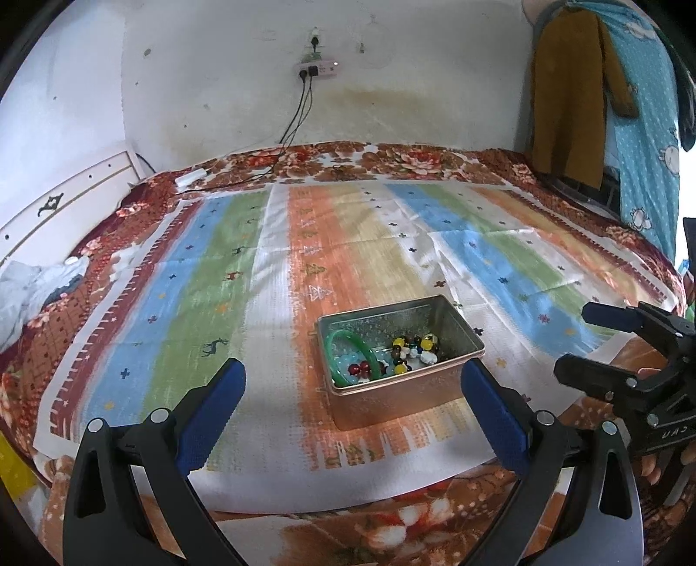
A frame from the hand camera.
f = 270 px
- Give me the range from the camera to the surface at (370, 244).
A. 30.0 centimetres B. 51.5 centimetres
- B
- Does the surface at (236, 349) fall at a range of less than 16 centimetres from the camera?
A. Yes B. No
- B
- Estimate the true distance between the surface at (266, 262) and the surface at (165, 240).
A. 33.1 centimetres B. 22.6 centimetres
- A
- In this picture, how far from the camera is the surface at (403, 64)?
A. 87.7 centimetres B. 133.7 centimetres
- A
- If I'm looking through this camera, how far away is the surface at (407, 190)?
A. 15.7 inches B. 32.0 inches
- B
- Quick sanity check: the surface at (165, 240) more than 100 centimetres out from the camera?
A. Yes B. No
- B
